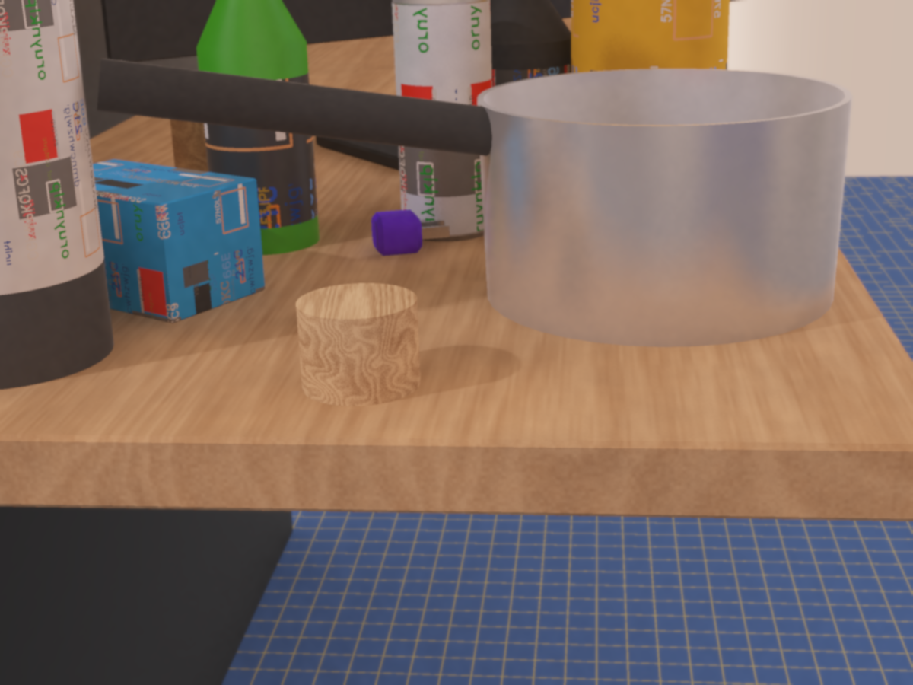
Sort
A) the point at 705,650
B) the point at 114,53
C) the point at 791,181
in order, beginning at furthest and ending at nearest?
the point at 705,650
the point at 114,53
the point at 791,181

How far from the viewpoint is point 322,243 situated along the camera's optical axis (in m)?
0.752

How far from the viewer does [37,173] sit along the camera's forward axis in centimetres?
53.0

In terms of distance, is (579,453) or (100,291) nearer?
(579,453)

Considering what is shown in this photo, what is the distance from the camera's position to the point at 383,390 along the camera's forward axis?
51.8cm

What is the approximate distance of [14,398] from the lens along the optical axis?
537 millimetres

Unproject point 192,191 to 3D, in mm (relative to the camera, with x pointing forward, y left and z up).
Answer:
(627, 124, 71)

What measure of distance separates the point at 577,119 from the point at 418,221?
0.329 ft

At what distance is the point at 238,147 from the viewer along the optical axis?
714mm

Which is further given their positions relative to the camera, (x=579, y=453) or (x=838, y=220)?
(x=838, y=220)

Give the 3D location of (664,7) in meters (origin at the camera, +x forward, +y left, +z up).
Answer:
(0.709, -0.110, 0.178)

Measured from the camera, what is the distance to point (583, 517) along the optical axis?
246.1cm

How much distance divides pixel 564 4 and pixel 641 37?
0.341m

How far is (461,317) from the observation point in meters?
0.618

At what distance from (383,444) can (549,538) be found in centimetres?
193.8

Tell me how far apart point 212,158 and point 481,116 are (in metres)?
0.197

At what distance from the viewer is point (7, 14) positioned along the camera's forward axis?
508 millimetres
